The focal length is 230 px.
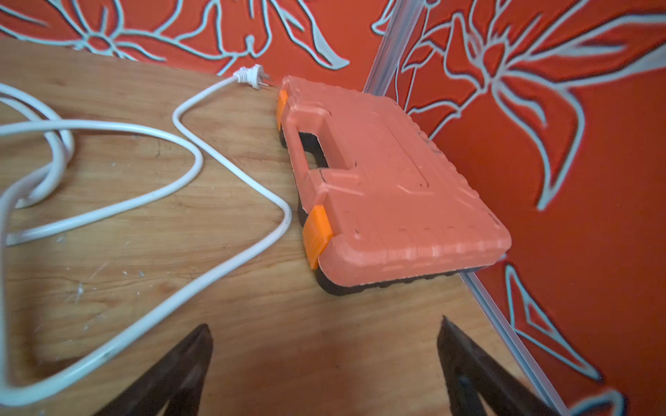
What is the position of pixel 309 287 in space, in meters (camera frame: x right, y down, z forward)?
(-0.013, 0.063, 0.186)

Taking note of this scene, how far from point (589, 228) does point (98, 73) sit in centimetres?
55.2

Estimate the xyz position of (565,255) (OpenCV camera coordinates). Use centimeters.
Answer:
(22.9, 4.7, 22.2)

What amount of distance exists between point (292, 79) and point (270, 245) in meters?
0.212

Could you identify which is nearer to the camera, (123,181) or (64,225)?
(64,225)

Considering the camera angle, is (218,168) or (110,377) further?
(218,168)

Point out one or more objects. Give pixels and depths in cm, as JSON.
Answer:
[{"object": "orange tool case", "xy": [389, 187], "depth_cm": 20.7}]

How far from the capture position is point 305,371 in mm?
149

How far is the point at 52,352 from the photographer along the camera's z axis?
123 millimetres

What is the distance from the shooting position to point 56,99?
23.9cm

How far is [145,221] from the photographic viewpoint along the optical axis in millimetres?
183

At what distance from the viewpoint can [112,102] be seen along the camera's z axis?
262 mm

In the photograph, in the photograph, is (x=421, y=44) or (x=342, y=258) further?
(x=421, y=44)

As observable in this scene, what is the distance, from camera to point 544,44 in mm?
238

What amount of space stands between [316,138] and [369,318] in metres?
0.192

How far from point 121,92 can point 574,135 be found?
1.586 ft

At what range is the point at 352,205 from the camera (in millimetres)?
180

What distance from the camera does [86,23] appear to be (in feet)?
1.147
